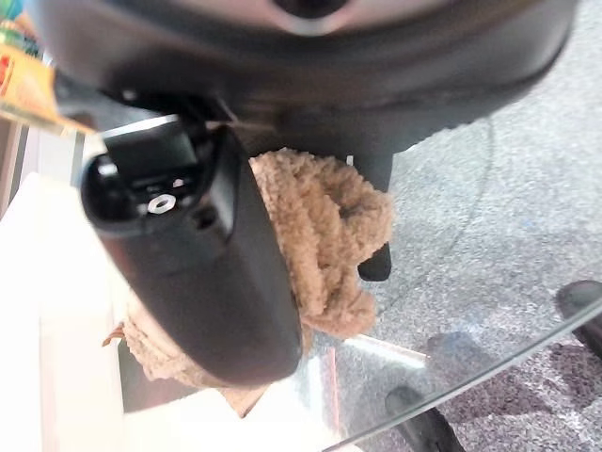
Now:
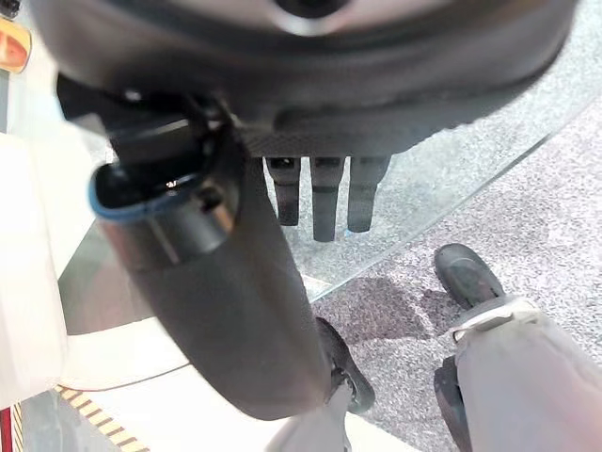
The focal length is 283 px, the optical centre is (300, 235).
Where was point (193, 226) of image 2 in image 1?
moved
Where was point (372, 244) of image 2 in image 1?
[467, 288]
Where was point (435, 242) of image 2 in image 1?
[555, 281]
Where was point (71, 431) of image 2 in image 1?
out of view
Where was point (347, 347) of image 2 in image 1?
[451, 428]
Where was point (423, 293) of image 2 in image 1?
[550, 349]
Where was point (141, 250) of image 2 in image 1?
on the gripper
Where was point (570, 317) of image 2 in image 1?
out of view
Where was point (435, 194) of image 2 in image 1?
[542, 221]
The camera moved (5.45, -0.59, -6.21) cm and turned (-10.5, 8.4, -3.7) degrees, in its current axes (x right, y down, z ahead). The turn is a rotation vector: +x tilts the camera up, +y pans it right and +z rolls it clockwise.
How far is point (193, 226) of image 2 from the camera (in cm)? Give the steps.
Match in image 1: it moved, so can't triangulate
Estimated depth ~ 6.4 cm
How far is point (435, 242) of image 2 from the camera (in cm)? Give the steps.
Match in image 1: (555, 281)
Lens distortion: small
With the camera's turn undone = (555, 281) rotated by (10.5, -8.4, 3.7) degrees = (484, 240)
Disparity in x = 484 - 435 = 49 px
Pixels from centre = 484 - 300 = 184 px
Depth = (focal length * move right - pixels from centre * move ahead) / disparity = (283 * 5.45 - 184 * (-6.21)) / 49 = (1542.35 - (-1142.64)) / 49 = 2684.99 / 49 = 54.8 cm
